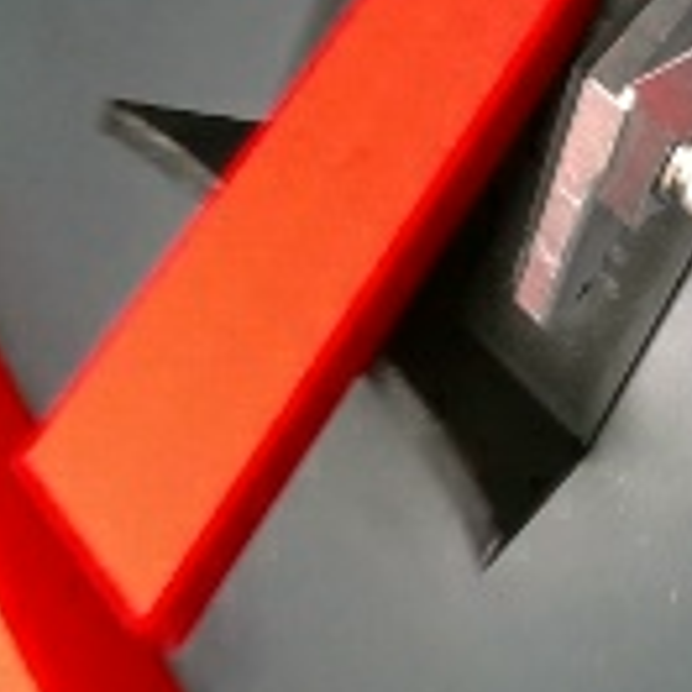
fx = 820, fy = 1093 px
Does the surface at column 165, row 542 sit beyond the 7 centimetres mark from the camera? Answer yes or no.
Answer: yes
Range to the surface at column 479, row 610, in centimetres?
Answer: 24.1 centimetres
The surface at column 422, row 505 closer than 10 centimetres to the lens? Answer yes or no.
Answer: no
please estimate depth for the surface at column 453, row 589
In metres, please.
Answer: 0.244 metres
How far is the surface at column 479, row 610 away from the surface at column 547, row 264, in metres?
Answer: 0.126 metres
